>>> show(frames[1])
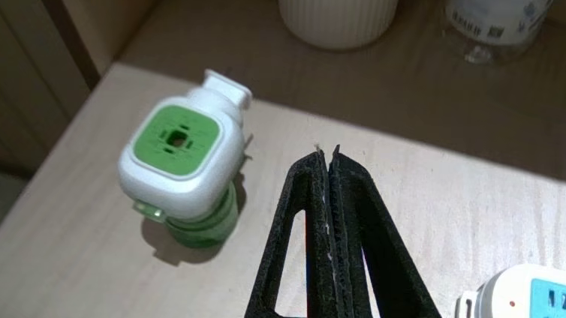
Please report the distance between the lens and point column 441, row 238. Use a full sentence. The camera is separated from point column 441, row 238 by 293 millimetres.
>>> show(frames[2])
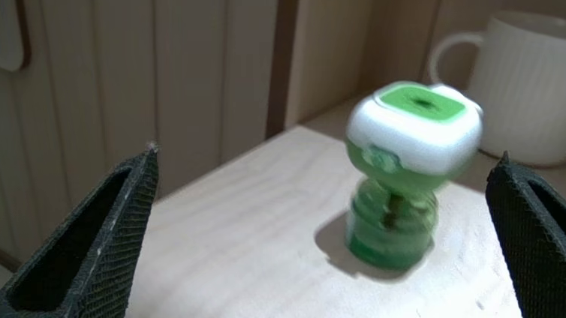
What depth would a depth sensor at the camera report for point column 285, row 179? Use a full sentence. In this image, the depth of point column 285, row 179 is roughly 314 millimetres.
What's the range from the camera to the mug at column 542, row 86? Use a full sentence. The mug at column 542, row 86 is at a depth of 341 millimetres.
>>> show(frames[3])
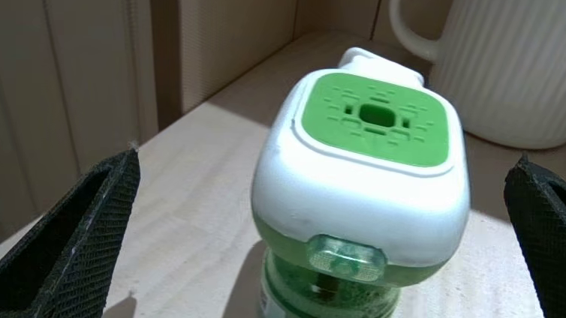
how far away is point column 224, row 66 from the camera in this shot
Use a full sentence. From where the picture was taken, point column 224, row 66 is about 279 millimetres away.
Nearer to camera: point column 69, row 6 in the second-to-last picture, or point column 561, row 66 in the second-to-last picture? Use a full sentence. Measured from the camera, the closer of point column 69, row 6 in the second-to-last picture and point column 561, row 66 in the second-to-last picture is point column 561, row 66 in the second-to-last picture.
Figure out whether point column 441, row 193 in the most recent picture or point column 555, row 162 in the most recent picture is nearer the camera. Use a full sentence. Between point column 555, row 162 in the most recent picture and point column 441, row 193 in the most recent picture, the one closer to the camera is point column 441, row 193 in the most recent picture.
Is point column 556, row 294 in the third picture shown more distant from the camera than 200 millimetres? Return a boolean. False
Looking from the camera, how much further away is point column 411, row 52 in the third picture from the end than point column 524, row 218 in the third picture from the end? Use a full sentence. The depth offset of point column 411, row 52 in the third picture from the end relative to point column 524, row 218 in the third picture from the end is 79 millimetres.
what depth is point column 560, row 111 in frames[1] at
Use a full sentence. Point column 560, row 111 in frames[1] is at a depth of 343 millimetres.
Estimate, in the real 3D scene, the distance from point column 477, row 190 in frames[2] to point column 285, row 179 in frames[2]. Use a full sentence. Point column 477, row 190 in frames[2] and point column 285, row 179 in frames[2] sit about 131 millimetres from each other.
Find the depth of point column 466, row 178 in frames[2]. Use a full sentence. Measured from the camera, point column 466, row 178 in frames[2] is 343 millimetres away.
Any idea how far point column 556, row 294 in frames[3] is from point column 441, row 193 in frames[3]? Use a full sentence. Point column 556, row 294 in frames[3] and point column 441, row 193 in frames[3] sit about 31 millimetres from each other.
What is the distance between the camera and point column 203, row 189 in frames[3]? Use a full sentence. Point column 203, row 189 in frames[3] appears at a camera distance of 214 millimetres.
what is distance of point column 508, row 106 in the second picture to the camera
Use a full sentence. The depth at point column 508, row 106 in the second picture is 357 millimetres.
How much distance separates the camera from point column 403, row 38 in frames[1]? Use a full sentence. The camera is separated from point column 403, row 38 in frames[1] by 386 millimetres.
